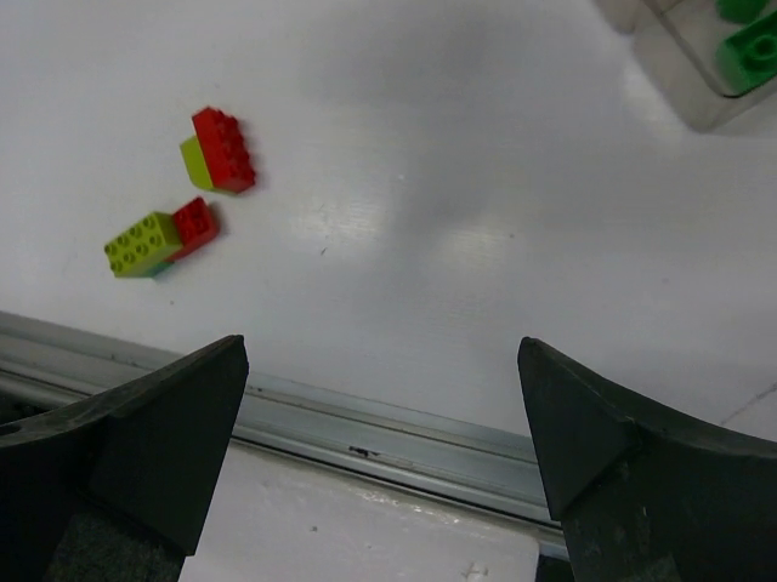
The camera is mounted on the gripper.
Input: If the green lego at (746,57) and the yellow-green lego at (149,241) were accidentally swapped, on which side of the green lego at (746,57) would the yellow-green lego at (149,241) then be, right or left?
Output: right
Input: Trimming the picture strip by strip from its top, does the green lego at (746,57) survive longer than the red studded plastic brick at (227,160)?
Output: no
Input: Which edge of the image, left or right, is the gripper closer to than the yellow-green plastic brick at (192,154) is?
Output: right
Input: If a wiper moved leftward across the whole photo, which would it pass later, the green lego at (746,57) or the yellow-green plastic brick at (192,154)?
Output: the yellow-green plastic brick
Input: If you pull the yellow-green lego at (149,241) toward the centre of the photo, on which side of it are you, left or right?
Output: right
